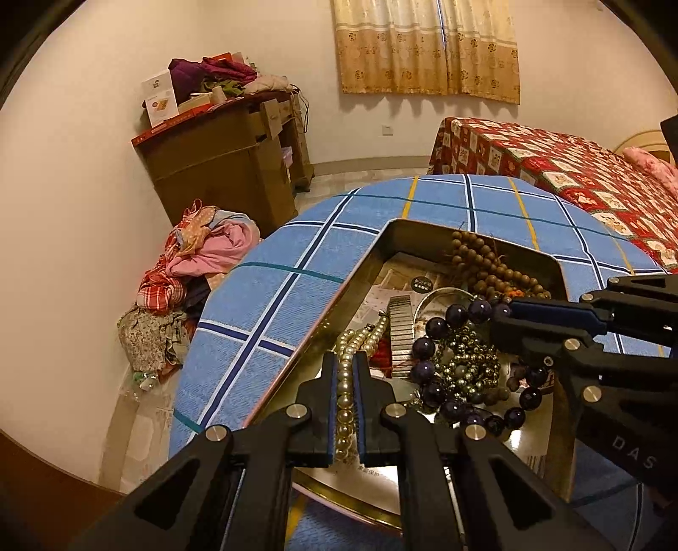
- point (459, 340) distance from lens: 0.15 meters
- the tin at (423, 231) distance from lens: 0.20 meters
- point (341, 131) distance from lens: 1.83 meters
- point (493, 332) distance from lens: 0.12 meters
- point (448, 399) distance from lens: 0.13 meters
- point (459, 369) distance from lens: 0.14 meters
